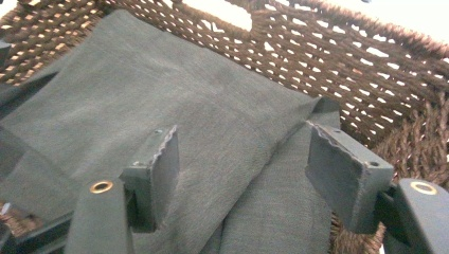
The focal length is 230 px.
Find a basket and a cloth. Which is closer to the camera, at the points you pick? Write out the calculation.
Basket: at (349, 58), depth ≈ 17.5 cm
Cloth: at (138, 82), depth ≈ 21.5 cm
Compare the depths: 17.5 < 21.5
Closer: basket
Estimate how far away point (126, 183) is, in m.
0.07
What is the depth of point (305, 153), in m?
0.19
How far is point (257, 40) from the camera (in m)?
0.21
